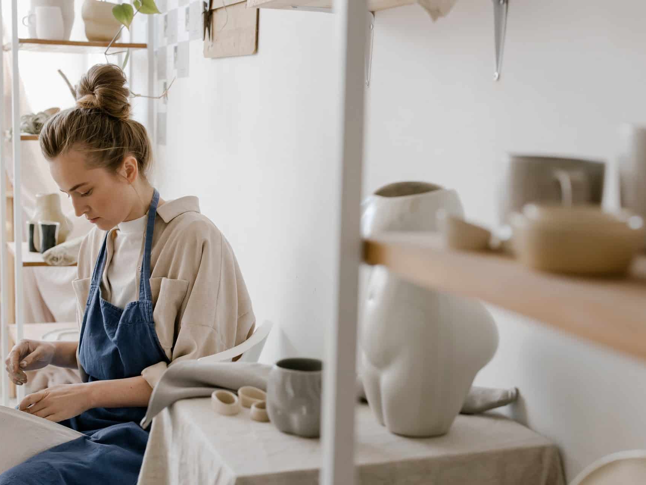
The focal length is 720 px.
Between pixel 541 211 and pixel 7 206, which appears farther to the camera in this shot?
pixel 7 206

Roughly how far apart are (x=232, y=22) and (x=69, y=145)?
27.6 inches

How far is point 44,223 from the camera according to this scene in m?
2.74

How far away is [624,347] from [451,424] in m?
0.61

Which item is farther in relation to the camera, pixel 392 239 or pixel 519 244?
pixel 392 239

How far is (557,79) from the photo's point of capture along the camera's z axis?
1.00m

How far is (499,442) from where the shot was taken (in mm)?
983

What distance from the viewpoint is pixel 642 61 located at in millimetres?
881

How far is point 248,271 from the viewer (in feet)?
6.97

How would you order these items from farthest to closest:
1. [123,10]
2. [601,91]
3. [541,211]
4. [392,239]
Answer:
[123,10] → [601,91] → [392,239] → [541,211]

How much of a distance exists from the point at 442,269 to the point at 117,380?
1.16m

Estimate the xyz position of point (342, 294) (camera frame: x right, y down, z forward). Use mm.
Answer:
(18, 47, 661)

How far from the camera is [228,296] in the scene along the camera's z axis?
5.33 ft

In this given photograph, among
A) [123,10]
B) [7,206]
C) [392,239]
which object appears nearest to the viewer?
[392,239]

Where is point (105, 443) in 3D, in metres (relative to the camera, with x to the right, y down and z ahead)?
(-0.43, 0.40, 1.44)

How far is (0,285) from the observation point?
3193 millimetres

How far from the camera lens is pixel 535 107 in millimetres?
1040

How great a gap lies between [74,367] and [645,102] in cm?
154

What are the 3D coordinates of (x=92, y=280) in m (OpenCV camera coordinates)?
(-0.57, 0.09, 1.78)

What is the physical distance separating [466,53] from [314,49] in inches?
23.9

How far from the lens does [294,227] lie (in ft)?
5.97

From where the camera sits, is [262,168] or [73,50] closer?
[262,168]

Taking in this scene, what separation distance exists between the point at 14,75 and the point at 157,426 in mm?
1967
